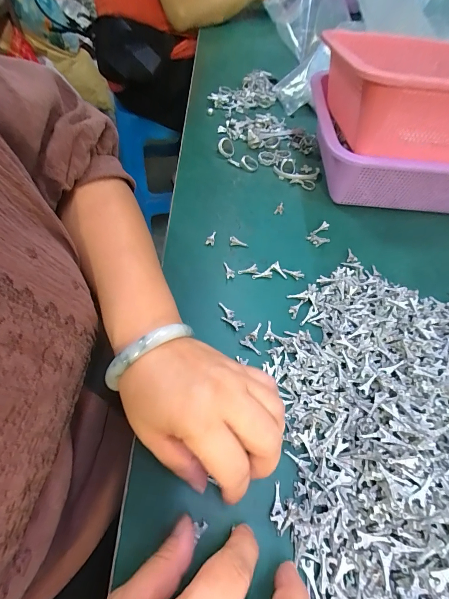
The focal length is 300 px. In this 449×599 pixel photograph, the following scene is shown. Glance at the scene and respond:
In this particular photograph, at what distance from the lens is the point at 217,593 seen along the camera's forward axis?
141 mm

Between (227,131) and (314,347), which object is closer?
(314,347)

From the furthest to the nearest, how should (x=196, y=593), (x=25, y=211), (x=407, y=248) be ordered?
(x=407, y=248)
(x=25, y=211)
(x=196, y=593)

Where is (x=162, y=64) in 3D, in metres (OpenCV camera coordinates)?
(-0.158, -0.596, 0.760)

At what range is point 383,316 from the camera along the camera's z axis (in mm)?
281

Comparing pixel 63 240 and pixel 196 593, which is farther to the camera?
pixel 63 240

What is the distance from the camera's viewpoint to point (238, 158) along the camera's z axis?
424mm

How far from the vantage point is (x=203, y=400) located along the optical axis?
0.555 ft

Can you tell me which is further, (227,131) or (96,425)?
(227,131)

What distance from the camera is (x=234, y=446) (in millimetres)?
167

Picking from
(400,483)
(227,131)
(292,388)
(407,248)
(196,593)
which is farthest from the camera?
(227,131)

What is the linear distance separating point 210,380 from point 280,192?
0.983 feet

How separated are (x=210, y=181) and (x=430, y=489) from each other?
0.38 metres

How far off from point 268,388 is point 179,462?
7.4cm

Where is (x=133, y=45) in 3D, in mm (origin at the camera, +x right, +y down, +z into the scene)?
(-220, -613, 723)

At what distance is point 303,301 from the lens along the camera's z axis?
0.983 feet

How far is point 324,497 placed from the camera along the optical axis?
205 mm

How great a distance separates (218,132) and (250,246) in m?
0.24

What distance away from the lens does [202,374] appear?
180 millimetres

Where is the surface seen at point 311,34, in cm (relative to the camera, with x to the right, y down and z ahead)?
(21.3, -64.7, 73.2)

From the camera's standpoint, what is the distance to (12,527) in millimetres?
148

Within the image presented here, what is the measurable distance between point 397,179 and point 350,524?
329mm

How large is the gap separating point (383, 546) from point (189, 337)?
0.587 ft
